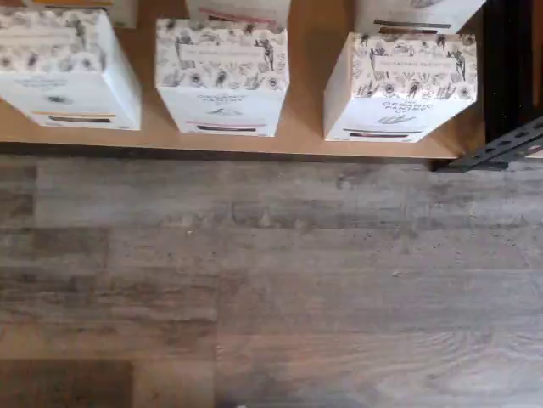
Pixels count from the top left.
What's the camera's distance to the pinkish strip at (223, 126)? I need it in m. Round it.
Roughly 0.60 m from the viewpoint.
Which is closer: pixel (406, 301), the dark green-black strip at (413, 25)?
The dark green-black strip at (413, 25) is closest.
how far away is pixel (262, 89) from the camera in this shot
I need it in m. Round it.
Looks like 0.48 m.
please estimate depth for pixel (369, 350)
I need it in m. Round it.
Around 0.70 m.
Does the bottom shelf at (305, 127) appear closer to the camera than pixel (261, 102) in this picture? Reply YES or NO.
NO.
